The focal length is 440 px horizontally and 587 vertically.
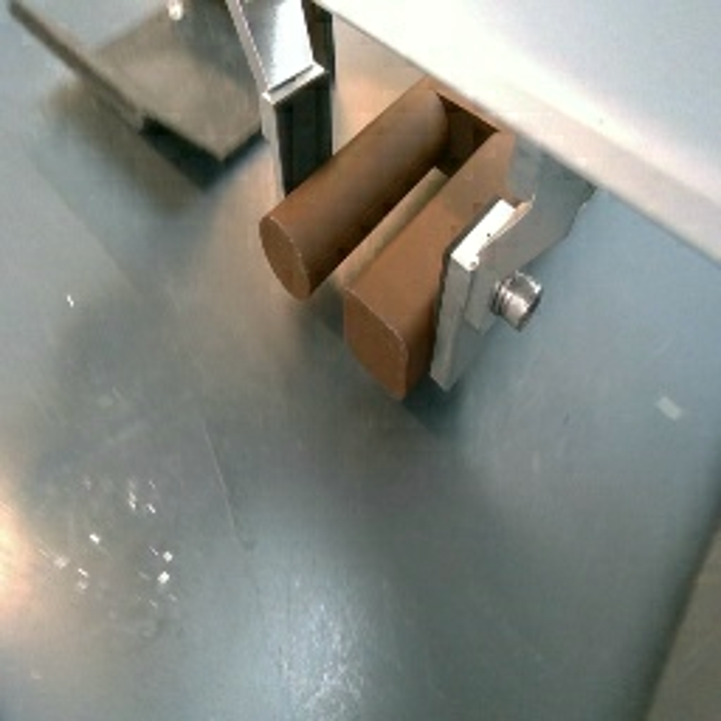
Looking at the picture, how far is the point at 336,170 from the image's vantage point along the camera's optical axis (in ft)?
0.491

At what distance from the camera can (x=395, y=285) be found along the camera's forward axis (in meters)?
0.126

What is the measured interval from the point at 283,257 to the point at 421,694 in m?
0.105

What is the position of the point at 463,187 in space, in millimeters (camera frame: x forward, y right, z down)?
(142, 36, -42)

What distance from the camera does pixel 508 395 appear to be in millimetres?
146

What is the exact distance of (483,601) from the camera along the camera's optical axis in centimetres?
11.9

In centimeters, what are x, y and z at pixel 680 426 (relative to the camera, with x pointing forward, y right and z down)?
(13.8, 10.4, 1.6)

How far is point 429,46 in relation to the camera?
3.14 inches

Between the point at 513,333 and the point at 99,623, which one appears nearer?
the point at 99,623

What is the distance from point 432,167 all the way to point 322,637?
13.3cm

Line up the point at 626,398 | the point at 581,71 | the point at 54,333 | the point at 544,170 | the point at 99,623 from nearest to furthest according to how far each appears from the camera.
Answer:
the point at 581,71, the point at 544,170, the point at 99,623, the point at 626,398, the point at 54,333

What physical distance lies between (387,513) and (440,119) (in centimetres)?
11.3

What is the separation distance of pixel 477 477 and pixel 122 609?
0.350 feet

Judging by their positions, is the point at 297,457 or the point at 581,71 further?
the point at 297,457

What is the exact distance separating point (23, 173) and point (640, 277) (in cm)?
27.7

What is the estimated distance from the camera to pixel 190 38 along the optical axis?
0.246m

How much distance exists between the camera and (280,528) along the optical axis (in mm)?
130

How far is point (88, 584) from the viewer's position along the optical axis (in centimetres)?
12.6

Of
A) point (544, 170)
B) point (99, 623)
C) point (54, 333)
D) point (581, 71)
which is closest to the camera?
point (581, 71)

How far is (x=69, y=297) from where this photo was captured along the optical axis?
17.5 centimetres

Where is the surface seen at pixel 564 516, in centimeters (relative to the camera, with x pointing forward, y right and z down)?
(12.7, 6.2, 3.4)

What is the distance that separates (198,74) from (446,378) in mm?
187

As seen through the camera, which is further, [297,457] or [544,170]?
[297,457]
